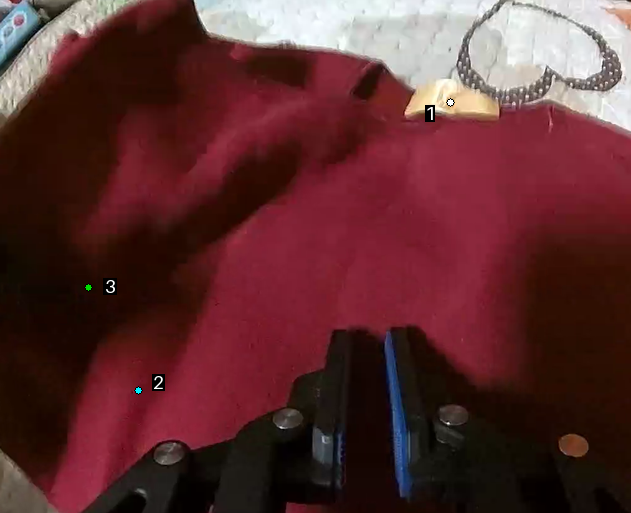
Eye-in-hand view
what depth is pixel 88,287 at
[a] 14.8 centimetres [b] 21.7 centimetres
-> a
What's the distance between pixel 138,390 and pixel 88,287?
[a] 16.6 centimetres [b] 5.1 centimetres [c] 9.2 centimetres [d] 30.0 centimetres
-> b
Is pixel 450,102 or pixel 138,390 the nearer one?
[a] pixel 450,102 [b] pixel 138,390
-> b
